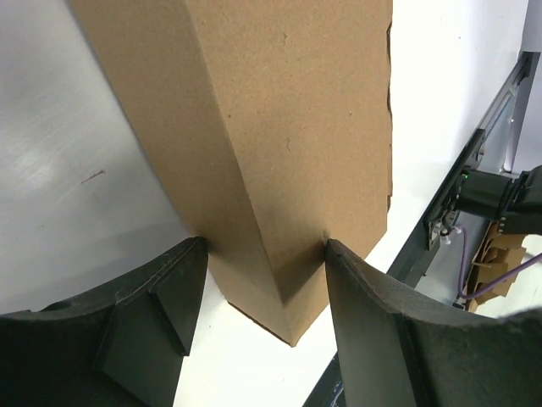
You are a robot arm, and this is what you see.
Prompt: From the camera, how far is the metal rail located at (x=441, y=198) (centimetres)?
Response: 42.9 cm

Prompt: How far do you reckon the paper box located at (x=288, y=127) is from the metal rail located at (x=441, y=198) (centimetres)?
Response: 39.3 cm

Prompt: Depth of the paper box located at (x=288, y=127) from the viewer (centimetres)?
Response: 10.3 cm

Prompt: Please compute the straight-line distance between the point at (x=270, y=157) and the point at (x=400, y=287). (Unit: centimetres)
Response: 5.2 cm

